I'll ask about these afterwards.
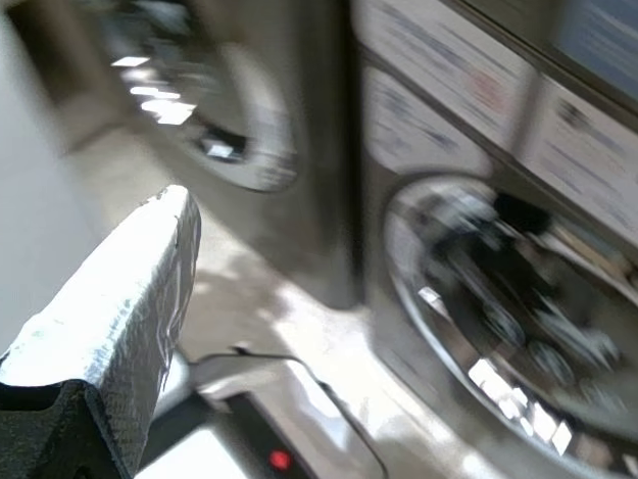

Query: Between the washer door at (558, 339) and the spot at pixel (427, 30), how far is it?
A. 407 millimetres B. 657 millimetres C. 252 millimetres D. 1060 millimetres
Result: A. 407 millimetres
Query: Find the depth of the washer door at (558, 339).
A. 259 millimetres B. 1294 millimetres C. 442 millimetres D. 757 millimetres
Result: D. 757 millimetres
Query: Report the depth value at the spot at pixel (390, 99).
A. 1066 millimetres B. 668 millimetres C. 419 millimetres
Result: B. 668 millimetres
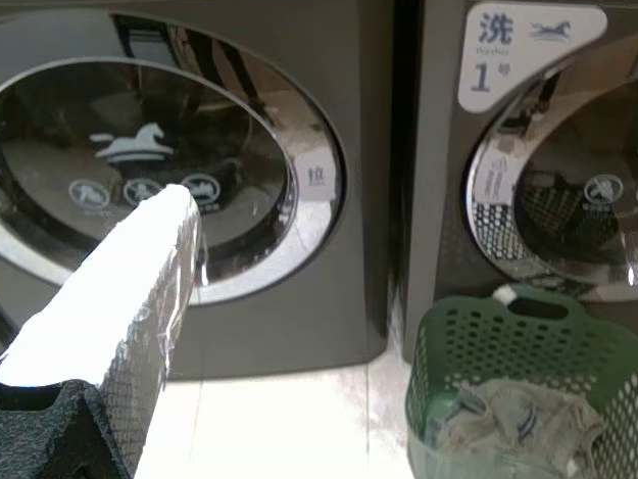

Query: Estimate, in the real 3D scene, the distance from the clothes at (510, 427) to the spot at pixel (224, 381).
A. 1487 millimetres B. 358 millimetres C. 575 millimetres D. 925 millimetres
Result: C. 575 millimetres
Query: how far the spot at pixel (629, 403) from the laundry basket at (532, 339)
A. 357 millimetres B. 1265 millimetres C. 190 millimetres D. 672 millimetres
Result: C. 190 millimetres
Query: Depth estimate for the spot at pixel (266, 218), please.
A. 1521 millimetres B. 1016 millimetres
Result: B. 1016 millimetres
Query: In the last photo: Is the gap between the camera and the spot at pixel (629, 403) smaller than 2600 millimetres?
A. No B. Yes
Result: B. Yes
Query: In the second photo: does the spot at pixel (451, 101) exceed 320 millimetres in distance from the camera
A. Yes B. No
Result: A. Yes
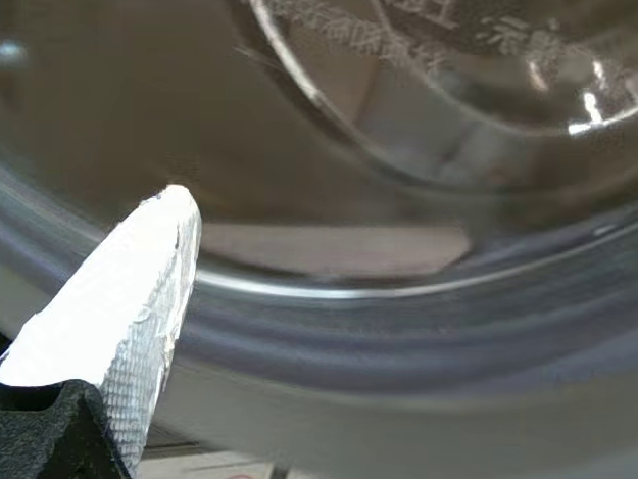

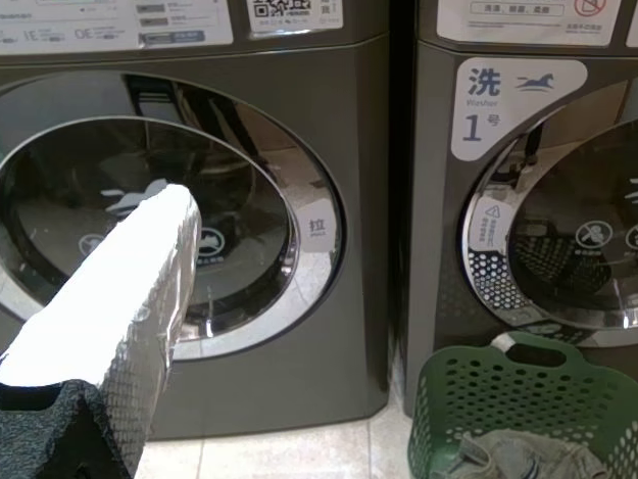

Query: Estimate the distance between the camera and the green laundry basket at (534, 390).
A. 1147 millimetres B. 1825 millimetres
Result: A. 1147 millimetres
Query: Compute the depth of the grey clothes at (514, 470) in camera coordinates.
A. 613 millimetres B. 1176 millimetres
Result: B. 1176 millimetres
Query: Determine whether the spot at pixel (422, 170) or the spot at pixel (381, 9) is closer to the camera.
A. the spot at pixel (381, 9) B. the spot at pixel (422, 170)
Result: A. the spot at pixel (381, 9)
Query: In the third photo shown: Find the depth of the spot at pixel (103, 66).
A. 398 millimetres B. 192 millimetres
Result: A. 398 millimetres
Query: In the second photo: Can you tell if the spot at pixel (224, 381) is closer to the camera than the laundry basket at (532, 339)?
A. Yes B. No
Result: B. No
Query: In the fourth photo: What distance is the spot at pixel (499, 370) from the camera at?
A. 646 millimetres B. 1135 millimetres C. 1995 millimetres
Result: B. 1135 millimetres
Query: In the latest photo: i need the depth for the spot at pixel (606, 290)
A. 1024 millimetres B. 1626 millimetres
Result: A. 1024 millimetres
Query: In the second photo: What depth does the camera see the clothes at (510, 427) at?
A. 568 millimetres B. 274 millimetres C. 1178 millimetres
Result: C. 1178 millimetres
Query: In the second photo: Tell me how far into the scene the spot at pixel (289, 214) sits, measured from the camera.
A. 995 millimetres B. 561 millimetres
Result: A. 995 millimetres
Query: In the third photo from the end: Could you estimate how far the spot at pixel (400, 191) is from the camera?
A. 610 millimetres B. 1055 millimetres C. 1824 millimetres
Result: B. 1055 millimetres
